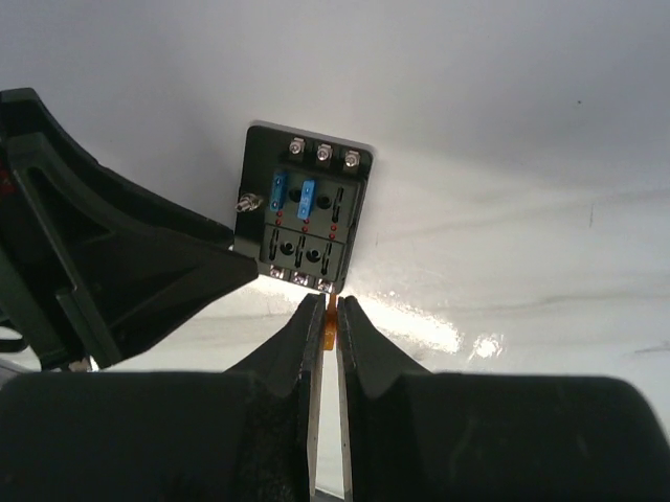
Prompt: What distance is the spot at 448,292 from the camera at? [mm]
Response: Around 236 millimeters.

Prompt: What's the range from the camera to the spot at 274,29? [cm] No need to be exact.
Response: Depth: 21 centimeters.

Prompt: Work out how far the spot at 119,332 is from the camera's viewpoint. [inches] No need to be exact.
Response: Maybe 7 inches.

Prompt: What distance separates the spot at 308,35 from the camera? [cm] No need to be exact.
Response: Depth: 21 centimeters.

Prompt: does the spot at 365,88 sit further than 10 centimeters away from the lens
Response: yes

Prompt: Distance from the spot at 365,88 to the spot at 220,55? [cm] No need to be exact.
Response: 8 centimeters or so.

